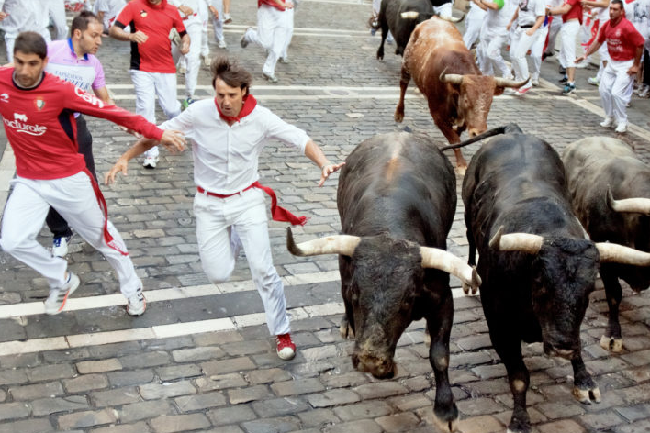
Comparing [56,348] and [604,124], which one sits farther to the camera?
[604,124]

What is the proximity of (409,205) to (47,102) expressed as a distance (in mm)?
2652

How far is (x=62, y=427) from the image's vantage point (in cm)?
512

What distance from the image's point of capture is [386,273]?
4.75 metres

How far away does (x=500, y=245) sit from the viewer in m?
4.92

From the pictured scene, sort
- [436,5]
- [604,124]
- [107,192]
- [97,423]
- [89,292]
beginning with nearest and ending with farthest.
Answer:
[97,423] < [89,292] < [107,192] < [604,124] < [436,5]

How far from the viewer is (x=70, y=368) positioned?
5.73 metres

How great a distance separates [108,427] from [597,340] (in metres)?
3.76

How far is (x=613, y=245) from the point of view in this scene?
5156mm

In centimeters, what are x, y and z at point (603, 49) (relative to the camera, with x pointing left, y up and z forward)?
(-480, 287, 1377)

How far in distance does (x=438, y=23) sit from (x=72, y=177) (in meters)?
7.79

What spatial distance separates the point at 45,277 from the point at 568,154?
4.85 m

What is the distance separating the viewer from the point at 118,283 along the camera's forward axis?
6.95 m

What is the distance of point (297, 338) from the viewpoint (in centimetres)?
629

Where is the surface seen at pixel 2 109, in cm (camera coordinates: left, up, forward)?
(232, 77, 594)

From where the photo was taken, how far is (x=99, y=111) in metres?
5.96

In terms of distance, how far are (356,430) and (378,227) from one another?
1302 mm

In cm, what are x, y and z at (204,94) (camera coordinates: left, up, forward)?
(185, 189, 1256)

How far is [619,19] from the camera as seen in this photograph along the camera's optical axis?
11.8m

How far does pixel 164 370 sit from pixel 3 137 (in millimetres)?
5672

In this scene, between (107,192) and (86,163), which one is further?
(107,192)

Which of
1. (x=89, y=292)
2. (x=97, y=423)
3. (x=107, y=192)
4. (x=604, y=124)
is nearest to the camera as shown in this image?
(x=97, y=423)

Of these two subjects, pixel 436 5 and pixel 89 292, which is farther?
pixel 436 5
